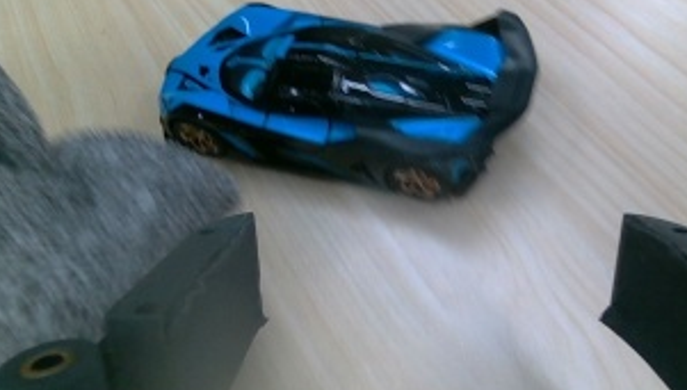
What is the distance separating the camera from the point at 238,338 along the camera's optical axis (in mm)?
90

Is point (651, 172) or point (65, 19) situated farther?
point (65, 19)

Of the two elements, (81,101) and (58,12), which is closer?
(81,101)

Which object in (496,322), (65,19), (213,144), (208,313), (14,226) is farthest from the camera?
(65,19)

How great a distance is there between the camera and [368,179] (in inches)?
7.09

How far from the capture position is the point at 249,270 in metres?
0.10

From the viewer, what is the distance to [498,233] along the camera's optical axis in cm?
16.6

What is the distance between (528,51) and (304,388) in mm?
131

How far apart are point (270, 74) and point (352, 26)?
0.119ft

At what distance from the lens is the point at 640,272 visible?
0.09m

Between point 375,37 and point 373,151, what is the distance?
47mm

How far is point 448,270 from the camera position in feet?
0.54

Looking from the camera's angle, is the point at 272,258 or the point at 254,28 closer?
the point at 272,258

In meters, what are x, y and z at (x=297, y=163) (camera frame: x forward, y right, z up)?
(0.190, -0.017, 0.012)

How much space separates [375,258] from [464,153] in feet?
0.16

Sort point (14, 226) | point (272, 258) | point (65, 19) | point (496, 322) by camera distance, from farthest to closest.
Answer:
point (65, 19), point (272, 258), point (496, 322), point (14, 226)

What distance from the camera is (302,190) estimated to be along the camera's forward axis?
0.19 m

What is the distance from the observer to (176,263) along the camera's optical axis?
81mm

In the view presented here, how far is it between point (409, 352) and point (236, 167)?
0.10 metres

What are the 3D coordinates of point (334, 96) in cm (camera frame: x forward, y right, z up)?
(17.6, -0.3, 3.4)

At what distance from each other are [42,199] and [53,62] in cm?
17.3

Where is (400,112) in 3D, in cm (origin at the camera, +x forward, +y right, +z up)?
(16.8, 2.0, 2.8)

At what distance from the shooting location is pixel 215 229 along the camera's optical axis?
0.09 metres
